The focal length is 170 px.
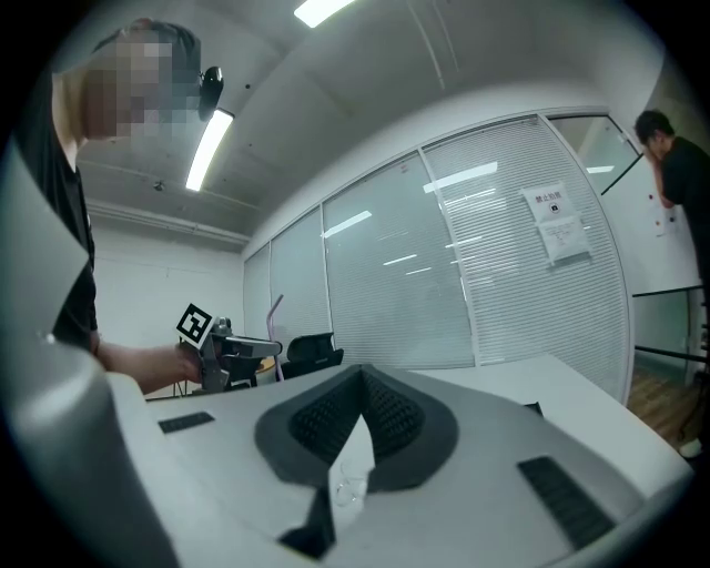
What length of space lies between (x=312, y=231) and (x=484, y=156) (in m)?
1.68

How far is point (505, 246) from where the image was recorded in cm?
78.6

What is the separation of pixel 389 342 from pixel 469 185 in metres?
1.22

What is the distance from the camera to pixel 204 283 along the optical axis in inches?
91.18

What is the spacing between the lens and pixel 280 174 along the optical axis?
248.3 centimetres

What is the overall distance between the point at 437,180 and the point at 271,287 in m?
2.21

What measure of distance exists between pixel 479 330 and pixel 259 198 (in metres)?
3.93

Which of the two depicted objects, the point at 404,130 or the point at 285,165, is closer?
the point at 404,130

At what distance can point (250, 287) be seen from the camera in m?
2.55

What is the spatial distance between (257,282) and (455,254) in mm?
2601

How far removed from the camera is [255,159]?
2104 mm

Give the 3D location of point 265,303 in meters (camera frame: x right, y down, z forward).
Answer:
(-1.307, 0.305, 2.156)

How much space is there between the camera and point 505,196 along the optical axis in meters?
0.79

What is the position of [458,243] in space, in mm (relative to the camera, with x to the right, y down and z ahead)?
(625, -240, 944)

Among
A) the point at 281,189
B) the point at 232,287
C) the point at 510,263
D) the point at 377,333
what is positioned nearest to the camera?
the point at 510,263

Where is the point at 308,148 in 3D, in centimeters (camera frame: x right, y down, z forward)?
(-75.6, -202.3, 207.7)

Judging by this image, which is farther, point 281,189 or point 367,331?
point 281,189

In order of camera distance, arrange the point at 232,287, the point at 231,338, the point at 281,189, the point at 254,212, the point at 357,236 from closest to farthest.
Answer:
the point at 231,338 → the point at 357,236 → the point at 281,189 → the point at 232,287 → the point at 254,212

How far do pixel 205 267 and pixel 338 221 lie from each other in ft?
8.95

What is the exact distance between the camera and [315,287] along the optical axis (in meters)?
1.60

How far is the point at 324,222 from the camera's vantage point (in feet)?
5.38

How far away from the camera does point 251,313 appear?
95.64 inches

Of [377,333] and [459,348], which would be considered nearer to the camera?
[459,348]
